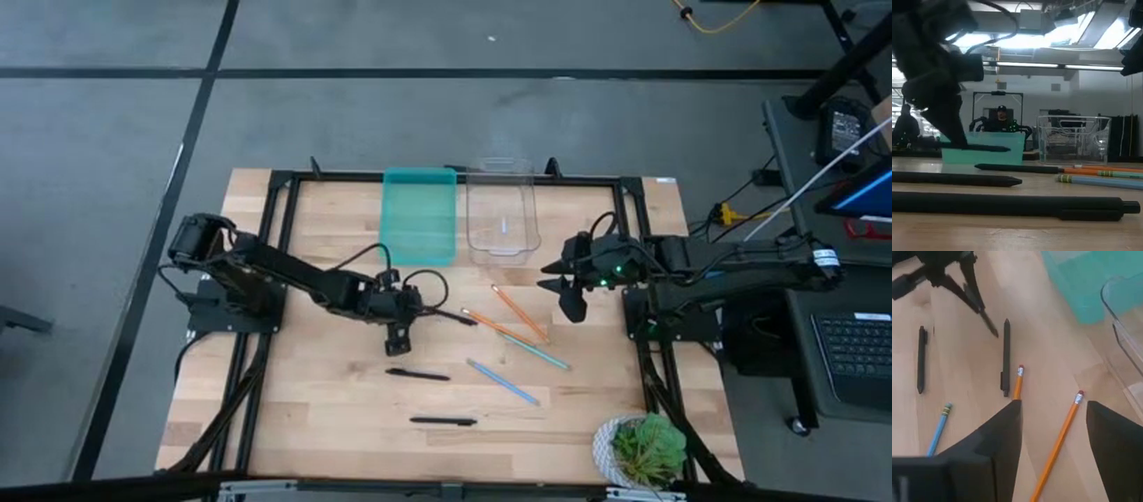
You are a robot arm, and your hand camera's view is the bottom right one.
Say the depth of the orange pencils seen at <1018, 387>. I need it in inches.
12.5 in.
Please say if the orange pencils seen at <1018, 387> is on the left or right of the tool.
Left.
